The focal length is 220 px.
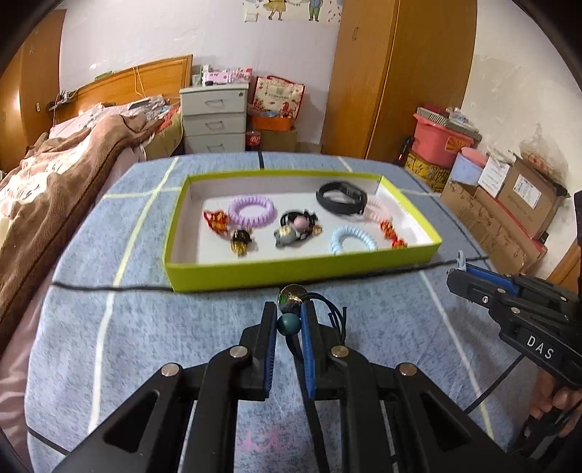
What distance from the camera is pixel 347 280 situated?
7.70 inches

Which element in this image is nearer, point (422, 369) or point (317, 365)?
point (317, 365)

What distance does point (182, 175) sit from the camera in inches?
11.94

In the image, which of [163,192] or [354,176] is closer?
[163,192]

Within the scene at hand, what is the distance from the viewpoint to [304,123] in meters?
1.587

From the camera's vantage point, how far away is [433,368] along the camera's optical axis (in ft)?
0.453

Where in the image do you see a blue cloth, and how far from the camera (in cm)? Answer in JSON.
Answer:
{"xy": [152, 327], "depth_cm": 14.1}

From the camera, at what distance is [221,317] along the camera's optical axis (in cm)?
15.8

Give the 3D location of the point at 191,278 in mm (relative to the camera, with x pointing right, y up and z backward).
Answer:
(-72, -21, -157)

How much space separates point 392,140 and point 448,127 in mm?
318

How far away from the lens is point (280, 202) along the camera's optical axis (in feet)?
0.886

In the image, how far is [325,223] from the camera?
0.822 feet

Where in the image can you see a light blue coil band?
(353, 243)

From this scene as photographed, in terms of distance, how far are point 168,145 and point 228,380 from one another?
1.232m

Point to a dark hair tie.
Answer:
(288, 323)

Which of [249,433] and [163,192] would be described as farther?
[163,192]

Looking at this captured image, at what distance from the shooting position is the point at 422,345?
15.4 centimetres

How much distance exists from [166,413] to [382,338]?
161mm

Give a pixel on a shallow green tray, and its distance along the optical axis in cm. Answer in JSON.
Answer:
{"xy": [291, 269], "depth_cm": 17.2}

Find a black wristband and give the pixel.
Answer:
[342, 198]

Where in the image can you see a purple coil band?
[251, 211]

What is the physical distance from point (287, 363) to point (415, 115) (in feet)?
3.843

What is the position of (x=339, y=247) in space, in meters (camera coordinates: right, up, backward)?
(0.052, 0.003, -0.218)
